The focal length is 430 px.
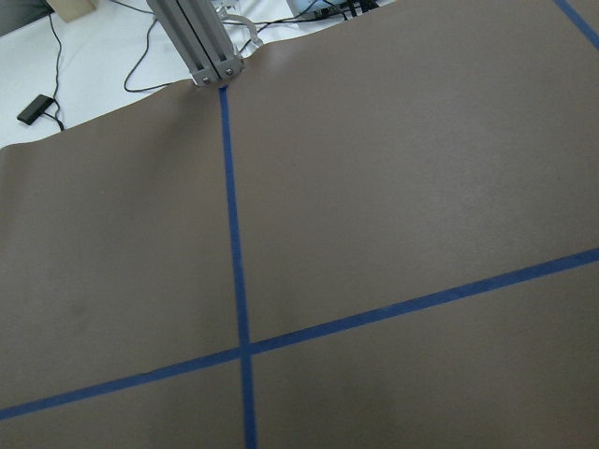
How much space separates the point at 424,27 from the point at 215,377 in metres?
0.465

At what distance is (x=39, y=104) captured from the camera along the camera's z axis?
0.961 m

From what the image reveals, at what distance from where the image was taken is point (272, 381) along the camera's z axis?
1.171 ft

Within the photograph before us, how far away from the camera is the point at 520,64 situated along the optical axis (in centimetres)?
45.2

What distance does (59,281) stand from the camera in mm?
498

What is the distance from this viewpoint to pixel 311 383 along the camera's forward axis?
0.346 meters

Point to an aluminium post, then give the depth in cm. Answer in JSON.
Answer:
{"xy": [201, 42], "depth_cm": 53.4}

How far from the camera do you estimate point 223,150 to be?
0.527 metres

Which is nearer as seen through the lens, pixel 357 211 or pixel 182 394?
pixel 182 394

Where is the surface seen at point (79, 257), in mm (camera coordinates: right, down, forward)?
(-260, 41, 508)

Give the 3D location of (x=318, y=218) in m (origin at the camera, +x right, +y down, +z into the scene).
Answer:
(0.019, -0.004, 0.429)

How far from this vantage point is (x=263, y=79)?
0.578 metres

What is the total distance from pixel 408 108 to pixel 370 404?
0.999 ft

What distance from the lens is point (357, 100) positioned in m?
0.500

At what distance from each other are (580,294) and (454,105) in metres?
0.225

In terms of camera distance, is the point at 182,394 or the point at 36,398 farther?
the point at 36,398

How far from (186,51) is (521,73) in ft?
1.272

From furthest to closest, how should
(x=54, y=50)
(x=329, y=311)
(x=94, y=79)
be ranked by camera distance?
(x=54, y=50), (x=94, y=79), (x=329, y=311)
